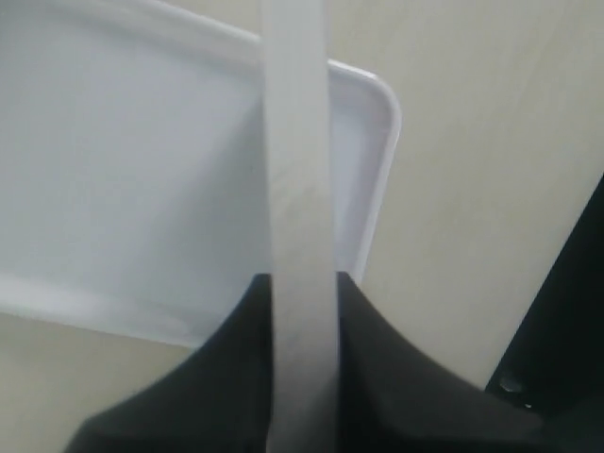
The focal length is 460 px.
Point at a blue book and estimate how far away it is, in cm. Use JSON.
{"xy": [297, 169], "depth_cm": 9.5}
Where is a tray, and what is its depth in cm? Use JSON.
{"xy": [113, 142], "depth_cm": 28.2}
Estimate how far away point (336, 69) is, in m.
0.303
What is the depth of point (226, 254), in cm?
29.4
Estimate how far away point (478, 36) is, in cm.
32.0
